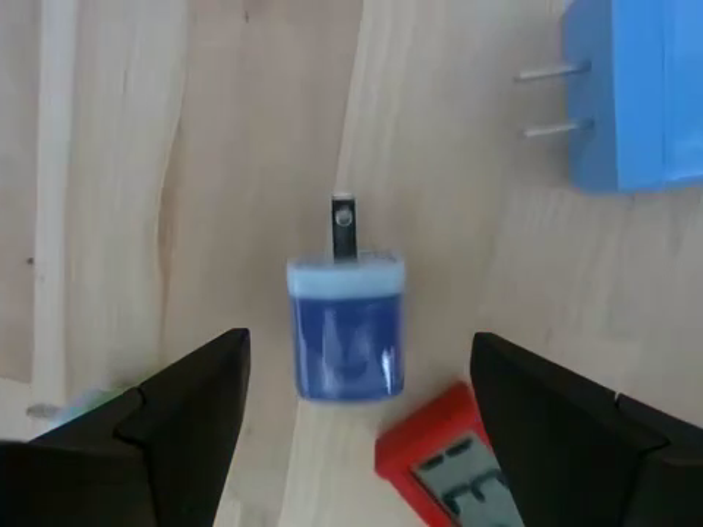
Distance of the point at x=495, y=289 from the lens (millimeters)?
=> about 138mm
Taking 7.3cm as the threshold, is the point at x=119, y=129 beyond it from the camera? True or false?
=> true
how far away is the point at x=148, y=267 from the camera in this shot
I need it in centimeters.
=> about 14.4cm
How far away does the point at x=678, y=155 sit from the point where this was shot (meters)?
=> about 0.103m
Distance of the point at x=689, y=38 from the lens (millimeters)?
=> about 98mm
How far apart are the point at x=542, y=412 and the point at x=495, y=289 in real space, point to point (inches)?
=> about 2.4in
